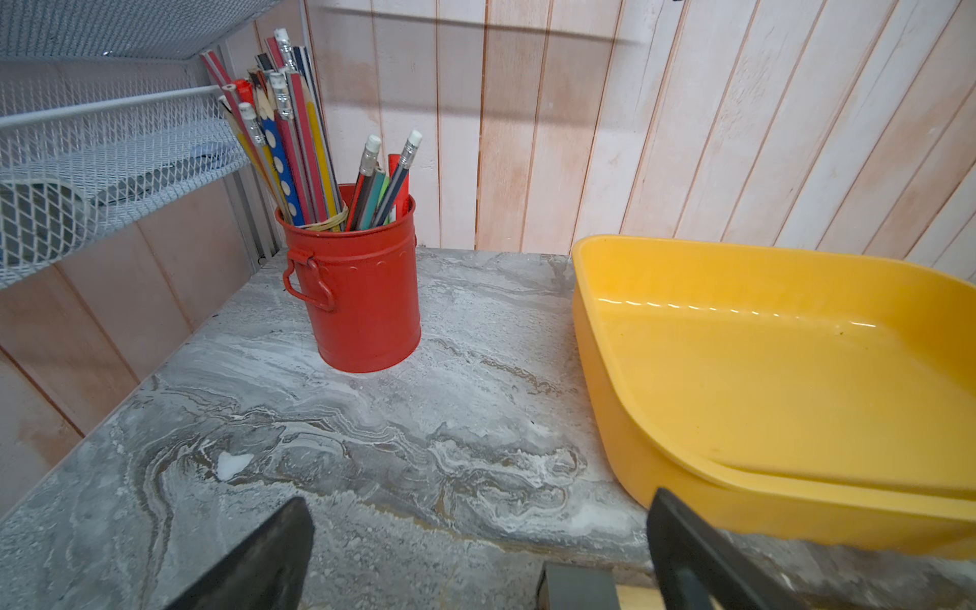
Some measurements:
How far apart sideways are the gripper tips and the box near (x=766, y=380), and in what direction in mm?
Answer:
242mm to the right
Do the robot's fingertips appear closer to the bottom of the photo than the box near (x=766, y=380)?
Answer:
yes
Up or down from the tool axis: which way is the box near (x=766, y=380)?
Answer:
down
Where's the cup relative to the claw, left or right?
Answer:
left
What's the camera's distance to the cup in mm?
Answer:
about 238mm
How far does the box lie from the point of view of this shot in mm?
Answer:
about 287mm
